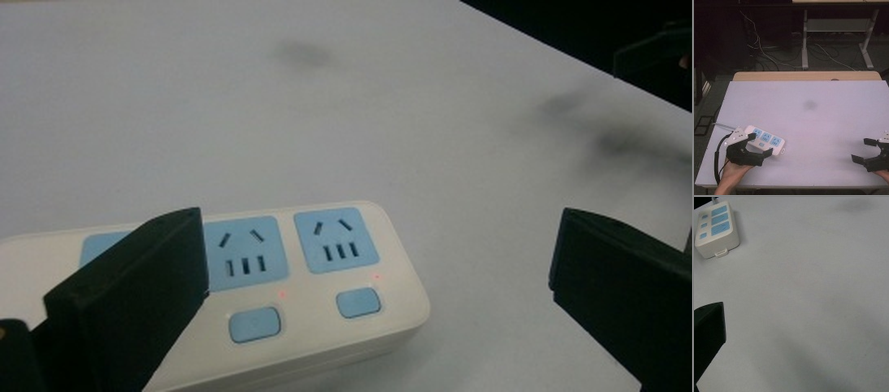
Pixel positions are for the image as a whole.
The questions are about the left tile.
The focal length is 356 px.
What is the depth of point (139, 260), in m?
0.064
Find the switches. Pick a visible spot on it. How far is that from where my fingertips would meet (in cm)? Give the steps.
Where the fingertips would meet: at (376, 219), depth ≈ 11.4 cm
Switches: at (253, 324), depth ≈ 13.3 cm
Forward = object depth - fingertip depth = 13.3 - 11.4 = 1.9 cm
Right of the fingertips ≈ -4.4 cm
Down from the fingertips ≈ 4.1 cm
Straight-line distance = sqrt(forward^2 + right^2 + down^2) = sqrt(1.9^2 + (-4.4)^2 + 4.1^2) = 6.3 cm
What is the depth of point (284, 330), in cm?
13.4
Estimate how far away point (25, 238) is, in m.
0.135
